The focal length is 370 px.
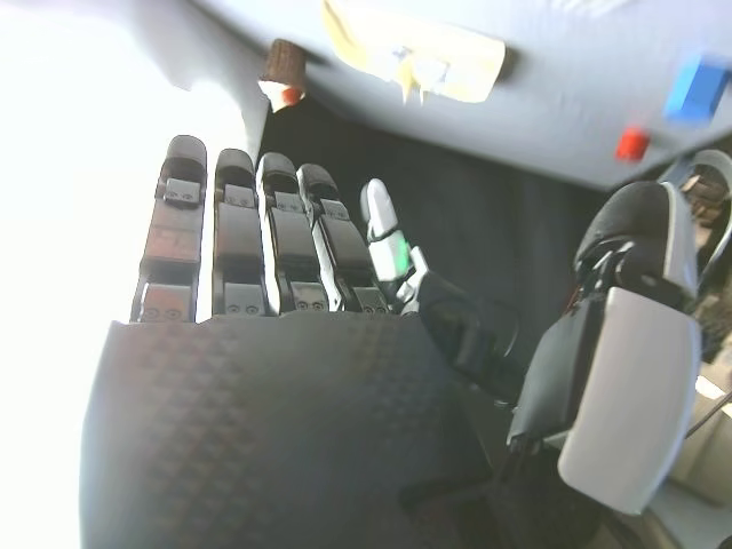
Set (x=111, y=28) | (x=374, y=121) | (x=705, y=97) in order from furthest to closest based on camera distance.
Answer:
(x=374, y=121) → (x=111, y=28) → (x=705, y=97)

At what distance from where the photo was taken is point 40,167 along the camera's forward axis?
1.192 ft

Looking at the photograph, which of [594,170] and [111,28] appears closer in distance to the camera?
[111,28]

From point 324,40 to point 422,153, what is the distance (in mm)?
422

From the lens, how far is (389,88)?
20.73 inches

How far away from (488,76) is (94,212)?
47.6cm

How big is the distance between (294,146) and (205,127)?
0.737ft

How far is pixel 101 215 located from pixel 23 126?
0.118m

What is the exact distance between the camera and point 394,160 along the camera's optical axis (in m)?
0.818

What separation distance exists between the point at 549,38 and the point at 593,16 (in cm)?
4.4

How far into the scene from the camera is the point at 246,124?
561mm

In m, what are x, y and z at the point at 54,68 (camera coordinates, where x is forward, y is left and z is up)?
(0.342, 0.315, 0.228)

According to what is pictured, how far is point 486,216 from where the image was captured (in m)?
0.823

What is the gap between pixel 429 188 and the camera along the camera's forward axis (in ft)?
2.695

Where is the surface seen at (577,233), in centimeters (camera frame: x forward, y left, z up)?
(83.8, -48.8, 14.1)

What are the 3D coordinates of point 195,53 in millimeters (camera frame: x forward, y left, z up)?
(450, 222, 309)

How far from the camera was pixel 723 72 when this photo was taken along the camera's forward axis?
239 mm

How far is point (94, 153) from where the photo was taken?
40.2 centimetres

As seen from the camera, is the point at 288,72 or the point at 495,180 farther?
the point at 495,180

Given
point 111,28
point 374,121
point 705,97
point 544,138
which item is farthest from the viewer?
point 374,121

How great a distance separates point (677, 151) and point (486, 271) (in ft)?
1.437

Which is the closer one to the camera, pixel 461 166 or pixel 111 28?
pixel 111 28

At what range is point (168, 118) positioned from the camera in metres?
0.458
